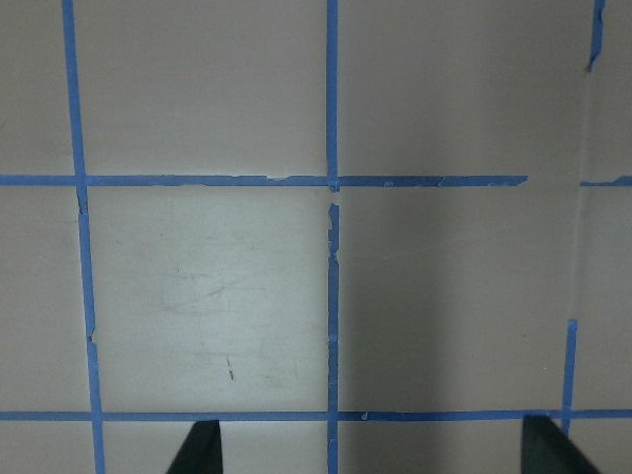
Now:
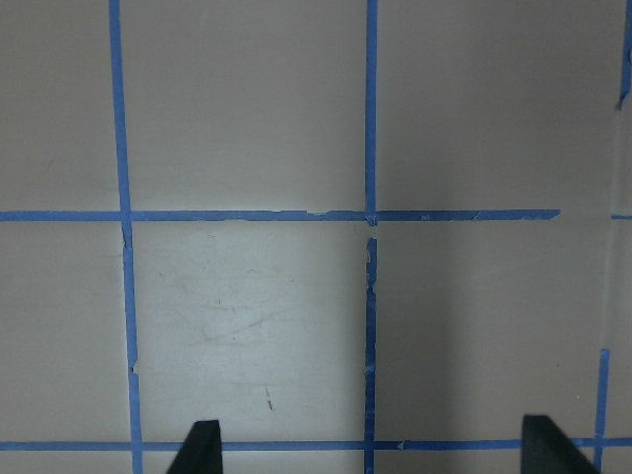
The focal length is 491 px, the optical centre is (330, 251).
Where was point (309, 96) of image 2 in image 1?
[268, 56]
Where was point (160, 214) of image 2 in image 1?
[116, 178]
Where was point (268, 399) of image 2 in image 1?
[229, 369]
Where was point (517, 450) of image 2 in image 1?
[484, 423]
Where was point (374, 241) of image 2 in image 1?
[336, 208]
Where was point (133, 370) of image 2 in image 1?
[92, 339]
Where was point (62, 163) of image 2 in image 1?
[15, 125]
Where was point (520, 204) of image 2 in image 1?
[486, 170]
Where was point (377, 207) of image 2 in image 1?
[339, 173]
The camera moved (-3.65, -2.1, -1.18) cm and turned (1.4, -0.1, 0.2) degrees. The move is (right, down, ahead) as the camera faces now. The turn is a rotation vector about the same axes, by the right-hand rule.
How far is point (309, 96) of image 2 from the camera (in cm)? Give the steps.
Match in image 1: (268, 56)
Lens distortion: small
Corrected for the turn = (268, 56) rotated by (-1.4, 0.1, -0.2) degrees = (269, 70)
Disparity in x = 269 − 309 = -40 px
Pixels from centre = 269 − 330 = -61 px
Depth = (focal length × move right − pixels from centre × move ahead) ÷ disparity = (491 × (-3.65) − (-61) × (-1.18)) ÷ (-40) = (-1792.15 − 71.98) ÷ (-40) = -1864.13 ÷ (-40) = 46.6 cm
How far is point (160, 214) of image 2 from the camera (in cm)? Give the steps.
Match in image 1: (116, 178)
Lens distortion: small
Corrected for the turn = (116, 178) rotated by (-1.4, 0.1, -0.2) degrees = (117, 191)
Disparity in x = 117 − 160 = -43 px
Pixels from centre = 117 − 330 = -213 px
Depth = (focal length × move right − pixels from centre × move ahead) ÷ disparity = (491 × (-3.65) − (-213) × (-1.18)) ÷ (-43) = (-1792.15 − 251.34) ÷ (-43) = -2043.49 ÷ (-43) = 47.5 cm
